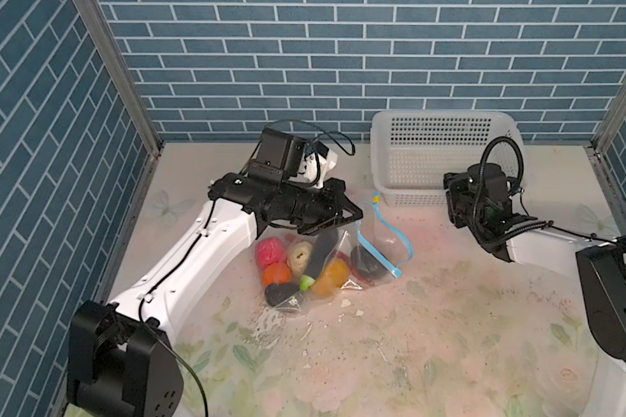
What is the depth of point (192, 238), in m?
0.526
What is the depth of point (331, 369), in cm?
86.5
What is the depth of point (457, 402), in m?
0.832
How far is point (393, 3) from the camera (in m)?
0.971
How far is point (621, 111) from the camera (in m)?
1.183
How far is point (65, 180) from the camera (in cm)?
89.9
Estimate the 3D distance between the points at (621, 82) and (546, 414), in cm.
78.3
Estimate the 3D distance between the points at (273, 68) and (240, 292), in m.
0.511
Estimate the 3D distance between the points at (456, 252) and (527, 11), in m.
0.532
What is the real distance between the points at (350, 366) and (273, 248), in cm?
27.7
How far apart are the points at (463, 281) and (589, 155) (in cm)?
53.2
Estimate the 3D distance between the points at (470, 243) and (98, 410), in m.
0.778
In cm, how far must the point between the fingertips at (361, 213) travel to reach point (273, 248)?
24.7
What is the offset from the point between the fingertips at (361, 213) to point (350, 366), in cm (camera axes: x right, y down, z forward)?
-1.9, 28.7, 6.3
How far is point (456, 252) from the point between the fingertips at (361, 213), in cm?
32.1
